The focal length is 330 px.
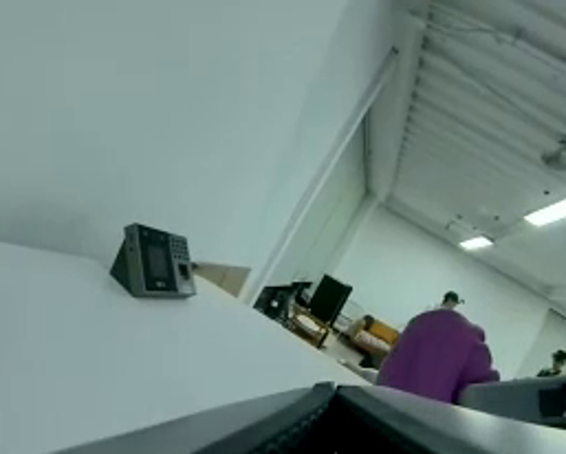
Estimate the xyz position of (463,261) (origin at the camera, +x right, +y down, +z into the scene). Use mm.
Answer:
(2330, 445, 3893)

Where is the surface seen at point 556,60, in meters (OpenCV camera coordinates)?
(1.573, -1.006, 1.445)

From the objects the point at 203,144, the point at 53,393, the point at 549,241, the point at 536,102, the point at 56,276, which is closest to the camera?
the point at 53,393

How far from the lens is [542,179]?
2575mm

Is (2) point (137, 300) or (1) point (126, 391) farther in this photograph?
(2) point (137, 300)

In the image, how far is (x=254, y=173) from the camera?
1332 mm

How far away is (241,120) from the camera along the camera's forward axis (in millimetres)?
1058

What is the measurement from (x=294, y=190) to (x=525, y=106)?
1.848 metres

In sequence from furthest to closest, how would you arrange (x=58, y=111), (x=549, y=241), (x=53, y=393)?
1. (x=549, y=241)
2. (x=58, y=111)
3. (x=53, y=393)

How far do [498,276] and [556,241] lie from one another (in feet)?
2.881

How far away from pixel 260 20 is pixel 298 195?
1183mm

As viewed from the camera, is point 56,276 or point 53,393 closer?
point 53,393

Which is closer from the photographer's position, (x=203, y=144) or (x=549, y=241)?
(x=203, y=144)

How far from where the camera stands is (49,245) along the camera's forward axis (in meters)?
0.631

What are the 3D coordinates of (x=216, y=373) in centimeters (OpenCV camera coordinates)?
(-10.0, 21.4, 46.5)

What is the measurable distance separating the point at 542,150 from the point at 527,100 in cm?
60.9

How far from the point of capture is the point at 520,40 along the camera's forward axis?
1.505 m

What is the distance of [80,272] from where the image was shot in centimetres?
53.3

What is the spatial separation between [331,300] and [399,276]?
3.172ft

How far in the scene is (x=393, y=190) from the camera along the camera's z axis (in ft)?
14.046

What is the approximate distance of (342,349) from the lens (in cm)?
395.0

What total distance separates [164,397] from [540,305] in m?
4.916

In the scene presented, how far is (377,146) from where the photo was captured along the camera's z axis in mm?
3641
